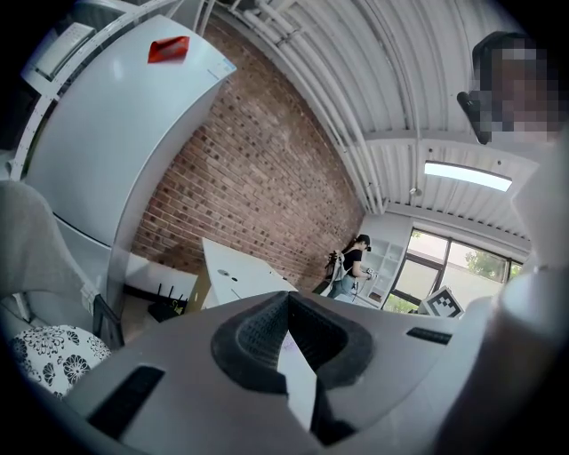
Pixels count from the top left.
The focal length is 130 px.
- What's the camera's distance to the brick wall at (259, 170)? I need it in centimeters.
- Around 117 centimeters.
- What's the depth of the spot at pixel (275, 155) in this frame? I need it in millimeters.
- Around 1224 millimeters.
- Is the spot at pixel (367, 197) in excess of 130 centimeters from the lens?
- Yes.
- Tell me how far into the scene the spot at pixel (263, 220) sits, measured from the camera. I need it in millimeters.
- Around 1339 millimeters.
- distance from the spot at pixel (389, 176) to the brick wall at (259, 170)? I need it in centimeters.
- Around 237 centimeters.
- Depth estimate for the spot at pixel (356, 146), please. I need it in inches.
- Around 62 inches.
